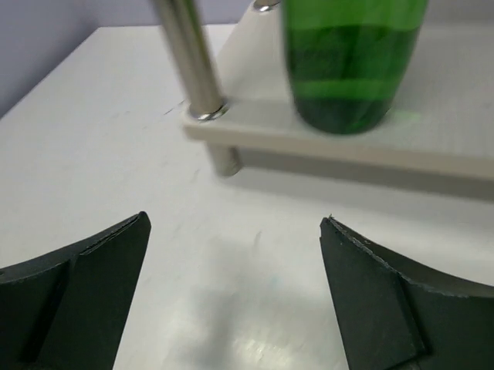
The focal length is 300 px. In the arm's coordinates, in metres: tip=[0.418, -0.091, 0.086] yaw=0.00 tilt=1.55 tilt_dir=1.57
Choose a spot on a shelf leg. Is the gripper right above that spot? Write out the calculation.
Shelf leg: pixel (225, 157)
Going straight down, the gripper lands at: (251, 278)
Offset right in the image ≈ -0.019 m
Offset up in the image ≈ 0.094 m
Image right, in the arm's axes = (cos(yaw), sin(yaw)) = (cos(0.00), sin(0.00)) = (1.000, 0.000)
Image up, in the arm's axes = (-sin(yaw), cos(yaw)) = (0.000, 1.000)
Move = offset right × image right + offset up × image up = -0.019 × (1.000, 0.000) + 0.094 × (0.000, 1.000) = (-0.019, 0.094) m
New position = tip + move = (0.418, -0.091) + (-0.019, 0.094) = (0.399, 0.003) m
Length of the move = √((-0.019)² + 0.094²) = 0.096 m
Lined up (within 0.02 m)? 0.096 ≥ 0.02, so no
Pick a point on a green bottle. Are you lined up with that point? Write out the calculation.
Green bottle: pixel (349, 48)
Going straight down, the gripper lands at: (251, 278)
Offset right in the image ≈ 0.061 m
Offset up in the image ≈ 0.060 m
Image right, in the arm's axes = (cos(yaw), sin(yaw)) = (cos(0.00), sin(0.00)) = (1.000, 0.000)
Image up, in the arm's axes = (-sin(yaw), cos(yaw)) = (0.000, 1.000)
Move = offset right × image right + offset up × image up = 0.061 × (1.000, 0.000) + 0.060 × (0.000, 1.000) = (0.061, 0.060) m
New position = tip + move = (0.418, -0.091) + (0.061, 0.060) = (0.479, -0.031) m
Length of the move = √(0.061² + 0.060²) = 0.086 m
Lined up (within 0.02 m)? 0.086 ≥ 0.02, so no
